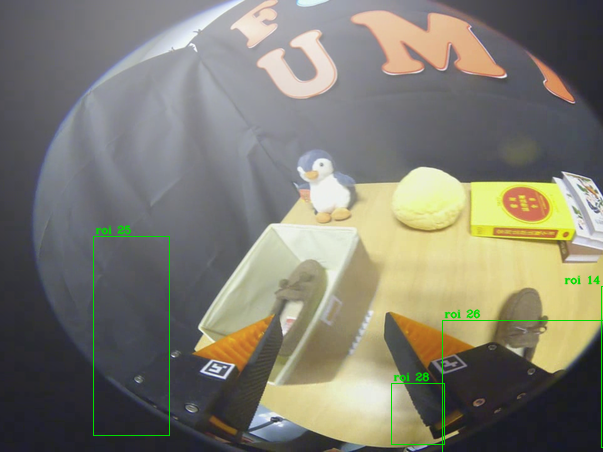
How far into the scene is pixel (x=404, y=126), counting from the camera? That's 0.524m.
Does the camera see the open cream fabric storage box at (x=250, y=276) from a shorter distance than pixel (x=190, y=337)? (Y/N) Y
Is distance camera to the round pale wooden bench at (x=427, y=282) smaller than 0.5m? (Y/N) Y
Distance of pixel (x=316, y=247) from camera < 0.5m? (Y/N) Y
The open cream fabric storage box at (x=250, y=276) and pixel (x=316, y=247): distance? Roughly 0.144m.
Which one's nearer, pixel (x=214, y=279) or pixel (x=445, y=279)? Closer: pixel (x=445, y=279)
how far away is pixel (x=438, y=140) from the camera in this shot Close to 0.483m.
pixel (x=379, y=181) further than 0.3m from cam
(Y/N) Y
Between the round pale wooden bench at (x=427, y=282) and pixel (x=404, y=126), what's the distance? Just about 0.537m.
